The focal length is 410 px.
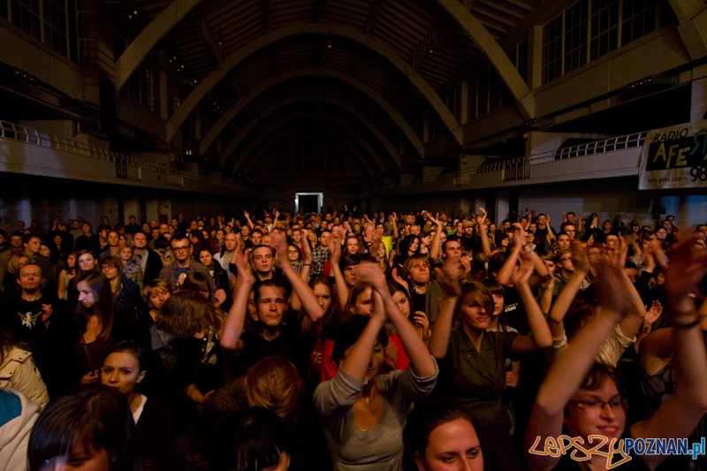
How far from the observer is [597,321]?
5.12 feet

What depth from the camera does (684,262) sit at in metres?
1.48

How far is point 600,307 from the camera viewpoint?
161cm

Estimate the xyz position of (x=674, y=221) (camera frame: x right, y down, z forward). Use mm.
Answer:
(10391, -457, 13180)

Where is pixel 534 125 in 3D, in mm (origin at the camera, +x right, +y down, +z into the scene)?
(8912, -5448, 20094)

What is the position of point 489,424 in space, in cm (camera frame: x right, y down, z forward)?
(85, 119, 256)

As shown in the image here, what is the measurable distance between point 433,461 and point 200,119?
3562 centimetres

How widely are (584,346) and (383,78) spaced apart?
36.8 m

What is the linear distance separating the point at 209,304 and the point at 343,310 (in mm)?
1099

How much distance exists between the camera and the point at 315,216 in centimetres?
1922

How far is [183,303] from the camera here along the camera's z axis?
313cm

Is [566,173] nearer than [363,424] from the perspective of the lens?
No

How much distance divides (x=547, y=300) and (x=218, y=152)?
130ft

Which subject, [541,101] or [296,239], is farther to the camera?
[541,101]

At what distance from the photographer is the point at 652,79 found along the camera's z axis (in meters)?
13.3

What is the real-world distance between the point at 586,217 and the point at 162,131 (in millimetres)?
23945

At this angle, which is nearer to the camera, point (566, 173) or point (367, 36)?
point (566, 173)

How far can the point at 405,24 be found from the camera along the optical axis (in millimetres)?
27016

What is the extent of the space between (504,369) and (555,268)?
3008 millimetres

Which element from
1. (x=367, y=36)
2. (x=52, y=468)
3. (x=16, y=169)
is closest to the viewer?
(x=52, y=468)

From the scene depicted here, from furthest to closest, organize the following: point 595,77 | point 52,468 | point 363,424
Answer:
point 595,77 > point 363,424 > point 52,468

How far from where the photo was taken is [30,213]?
1516cm

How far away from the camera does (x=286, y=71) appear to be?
3672 centimetres
